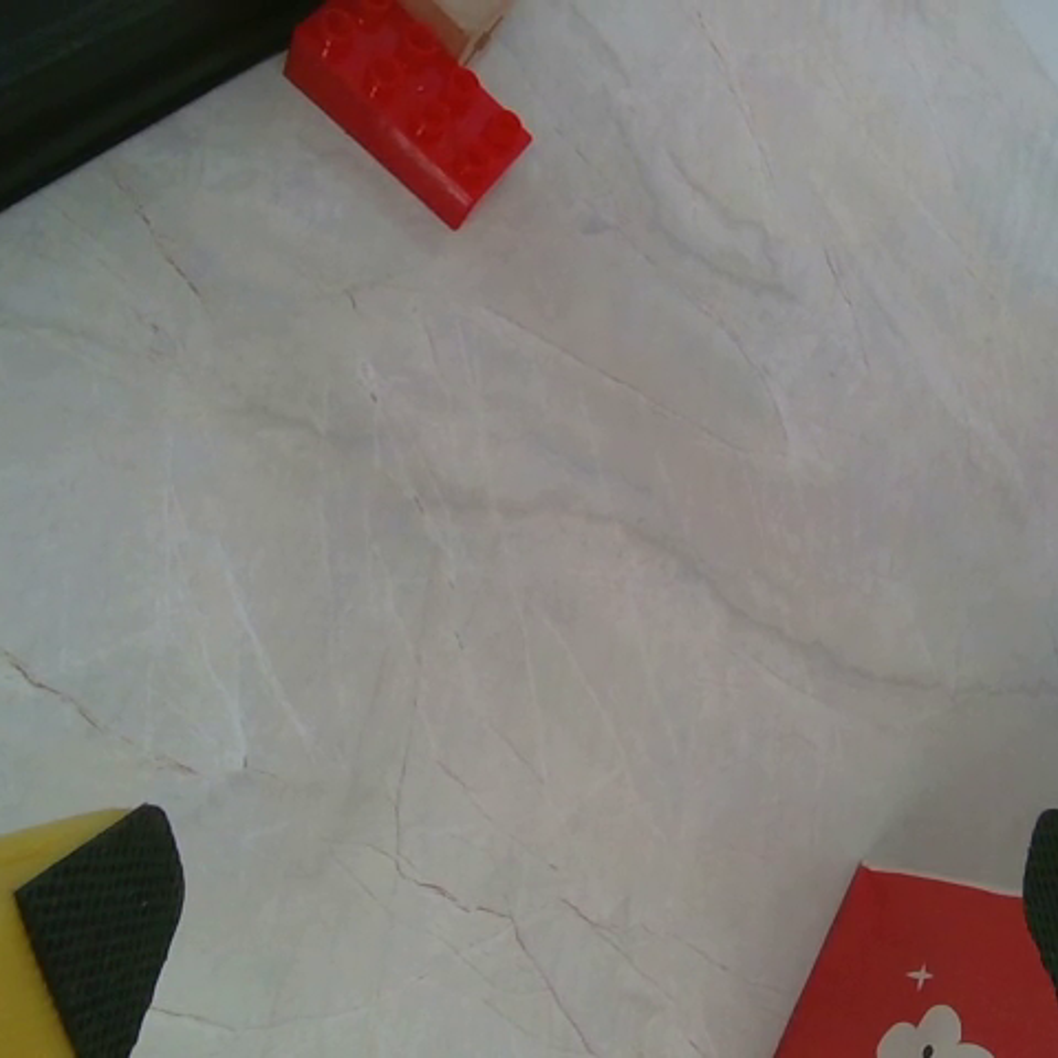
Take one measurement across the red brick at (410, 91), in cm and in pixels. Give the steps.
Actual size ≈ 3.6 cm
Edges: (361, 145), (447, 53)
Size in the image = √((447 - 361)² + (145 - 53)²) = 126 px
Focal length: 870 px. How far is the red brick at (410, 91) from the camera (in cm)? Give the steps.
Depth = focal length × actual size / size in the image = 870 × 3.6 / 126 = 24.9 cm
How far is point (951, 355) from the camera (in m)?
0.36
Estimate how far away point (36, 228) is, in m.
0.21
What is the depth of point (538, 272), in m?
0.27
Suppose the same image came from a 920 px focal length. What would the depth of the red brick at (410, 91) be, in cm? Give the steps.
Depth = focal length × actual size / size in the image = 920 × 3.6 / 126 = 26.3 cm
